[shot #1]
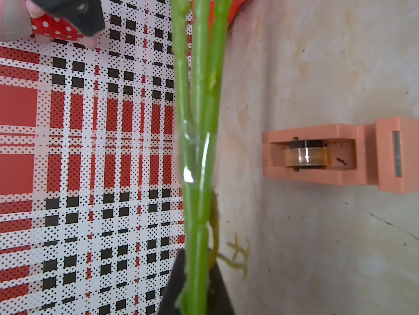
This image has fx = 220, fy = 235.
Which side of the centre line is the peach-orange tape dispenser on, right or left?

Right.

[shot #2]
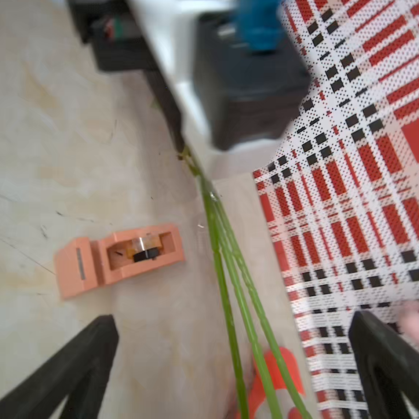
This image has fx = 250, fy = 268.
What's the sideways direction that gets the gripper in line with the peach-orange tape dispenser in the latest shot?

Left.

